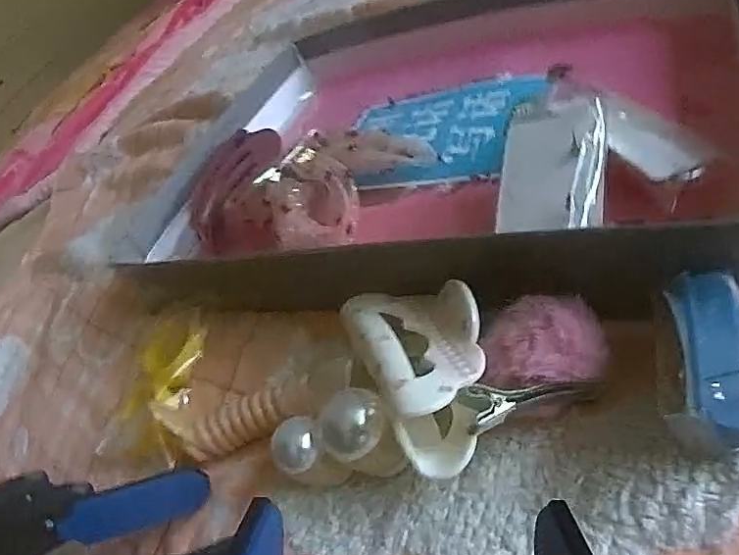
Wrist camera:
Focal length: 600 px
**Question:** Suppose you stand behind the camera facing the same way. Which shoulder, left or right, is the pink pompom closer to?
**Answer:** right

**Question:** To reach the pink pompom from the image centre, should the gripper move away from or towards the image's left edge?
**Answer:** away from

